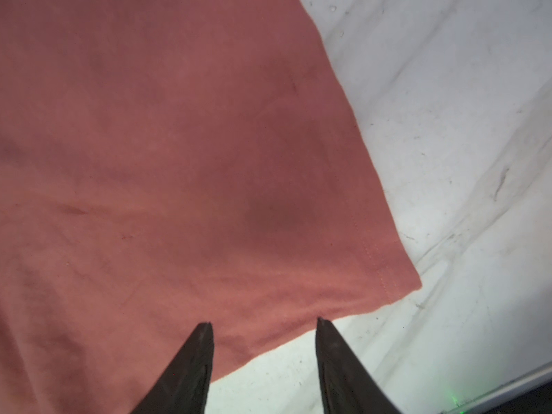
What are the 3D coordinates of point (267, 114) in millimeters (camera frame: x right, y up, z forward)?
(-5, 50, 132)

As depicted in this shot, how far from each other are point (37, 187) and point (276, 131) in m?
0.138

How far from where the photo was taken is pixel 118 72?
120mm

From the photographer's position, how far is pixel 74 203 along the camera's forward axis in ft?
0.416

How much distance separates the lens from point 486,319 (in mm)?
168

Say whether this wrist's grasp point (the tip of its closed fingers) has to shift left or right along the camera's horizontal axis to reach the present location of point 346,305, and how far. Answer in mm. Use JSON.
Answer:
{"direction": "right", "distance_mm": 52}

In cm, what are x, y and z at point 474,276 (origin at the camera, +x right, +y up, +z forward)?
(13.1, -4.3, 16.2)

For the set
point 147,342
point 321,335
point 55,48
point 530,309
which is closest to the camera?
point 321,335

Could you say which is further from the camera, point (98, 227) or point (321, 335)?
point (98, 227)

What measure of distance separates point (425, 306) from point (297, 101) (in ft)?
0.495

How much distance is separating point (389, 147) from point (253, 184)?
0.084m

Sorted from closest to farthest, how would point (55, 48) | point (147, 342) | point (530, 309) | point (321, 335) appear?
point (321, 335)
point (55, 48)
point (147, 342)
point (530, 309)

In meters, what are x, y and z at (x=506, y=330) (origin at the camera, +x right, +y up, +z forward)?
(0.159, -0.080, 0.171)

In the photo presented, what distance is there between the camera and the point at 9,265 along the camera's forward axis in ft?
0.420

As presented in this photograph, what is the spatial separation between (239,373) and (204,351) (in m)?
0.096

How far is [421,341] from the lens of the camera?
0.547ft

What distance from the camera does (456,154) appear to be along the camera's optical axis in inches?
5.82

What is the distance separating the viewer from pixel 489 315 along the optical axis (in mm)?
168

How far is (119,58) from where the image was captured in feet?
0.390

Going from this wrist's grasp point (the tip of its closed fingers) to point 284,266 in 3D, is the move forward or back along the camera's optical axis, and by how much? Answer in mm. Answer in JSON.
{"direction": "forward", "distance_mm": 53}

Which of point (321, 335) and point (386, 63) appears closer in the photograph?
point (321, 335)

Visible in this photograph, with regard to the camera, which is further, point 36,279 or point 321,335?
point 36,279

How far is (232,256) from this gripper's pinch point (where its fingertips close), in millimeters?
56

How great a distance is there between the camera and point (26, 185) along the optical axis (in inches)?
4.83

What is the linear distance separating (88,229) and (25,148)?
2.07 inches

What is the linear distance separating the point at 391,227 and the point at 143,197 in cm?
15.2

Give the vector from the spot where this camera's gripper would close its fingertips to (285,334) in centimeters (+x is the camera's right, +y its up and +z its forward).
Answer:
(1.2, -3.1, 6.1)
